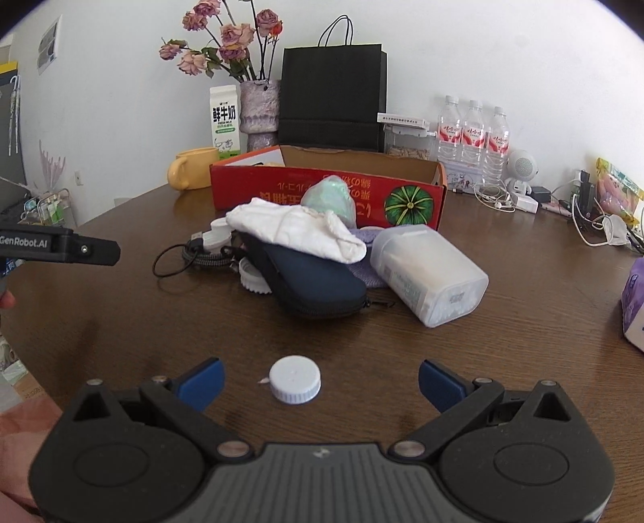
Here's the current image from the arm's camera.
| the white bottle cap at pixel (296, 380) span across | 2.9 cm. |
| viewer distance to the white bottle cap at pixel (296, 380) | 16.2 cm. |
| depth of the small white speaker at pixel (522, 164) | 55.1 cm. |
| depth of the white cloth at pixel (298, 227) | 22.9 cm. |
